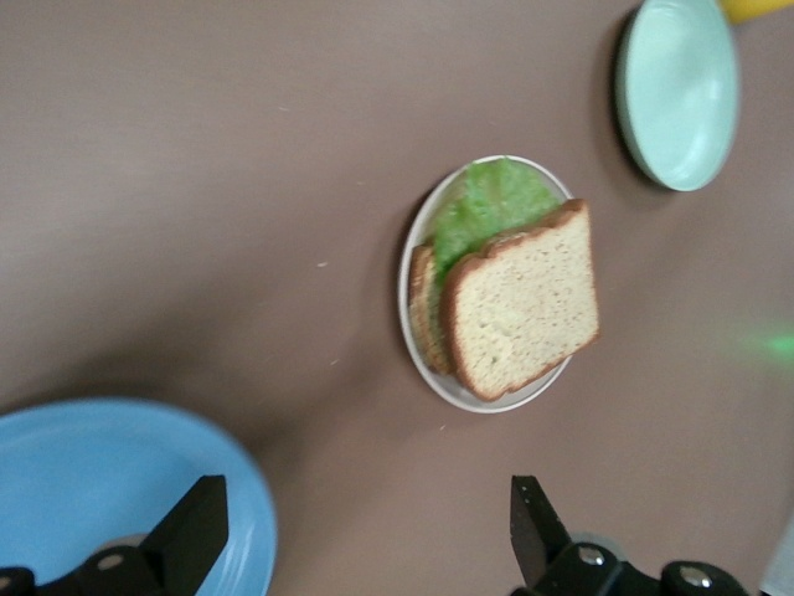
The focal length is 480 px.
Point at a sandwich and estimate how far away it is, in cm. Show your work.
Location: (503, 304)
Edge pixels: (489, 161), (510, 391)
Apparent span = √((510 − 489)² + (391 − 161)²) = 231 px
Real span ≈ 17.0 cm
Depth = focal length × real span / apparent span = 480 × 17.0 / 231 = 35.3 cm
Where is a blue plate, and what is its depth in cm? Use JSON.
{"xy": [94, 471], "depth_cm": 25.5}
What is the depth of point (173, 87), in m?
0.268
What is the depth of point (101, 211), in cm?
25.6
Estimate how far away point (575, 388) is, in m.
0.472
